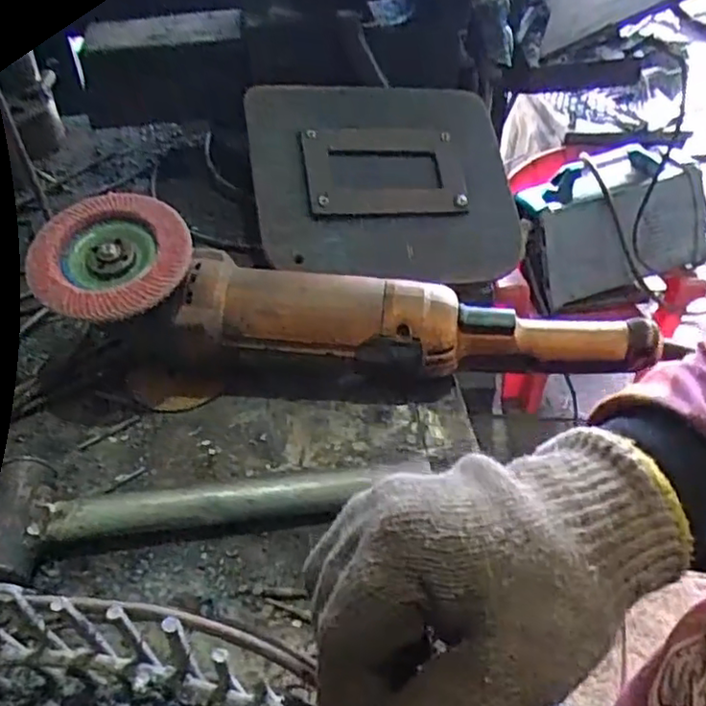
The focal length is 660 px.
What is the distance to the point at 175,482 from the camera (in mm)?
399

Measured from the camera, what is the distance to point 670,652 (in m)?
0.28

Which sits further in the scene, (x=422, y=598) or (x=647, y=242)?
(x=647, y=242)

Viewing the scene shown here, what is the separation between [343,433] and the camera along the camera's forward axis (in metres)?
0.42

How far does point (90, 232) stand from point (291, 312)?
134 millimetres

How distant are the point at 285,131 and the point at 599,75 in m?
0.92

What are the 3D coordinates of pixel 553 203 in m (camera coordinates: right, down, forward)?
(0.424, -0.316, 1.395)

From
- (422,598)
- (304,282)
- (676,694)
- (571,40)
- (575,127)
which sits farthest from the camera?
(575,127)

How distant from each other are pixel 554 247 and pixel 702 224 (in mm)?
333

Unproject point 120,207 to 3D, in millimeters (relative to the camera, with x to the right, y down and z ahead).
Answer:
(-145, -91, 411)

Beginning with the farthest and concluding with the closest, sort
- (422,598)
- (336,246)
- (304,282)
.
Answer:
(336,246)
(304,282)
(422,598)

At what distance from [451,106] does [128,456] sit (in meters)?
0.40

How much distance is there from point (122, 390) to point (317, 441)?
0.455 ft

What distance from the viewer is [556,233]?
139.6 centimetres

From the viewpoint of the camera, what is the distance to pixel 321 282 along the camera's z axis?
420 mm

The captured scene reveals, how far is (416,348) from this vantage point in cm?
40.8

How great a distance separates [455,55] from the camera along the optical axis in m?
0.60

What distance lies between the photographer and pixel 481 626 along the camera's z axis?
0.677ft

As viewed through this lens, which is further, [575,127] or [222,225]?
[575,127]

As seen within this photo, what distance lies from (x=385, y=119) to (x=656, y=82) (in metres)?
1.32

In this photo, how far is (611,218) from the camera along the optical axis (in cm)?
140.4

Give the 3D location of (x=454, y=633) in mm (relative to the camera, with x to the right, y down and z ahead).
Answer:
(32, 90, 210)

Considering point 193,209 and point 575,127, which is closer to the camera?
point 193,209
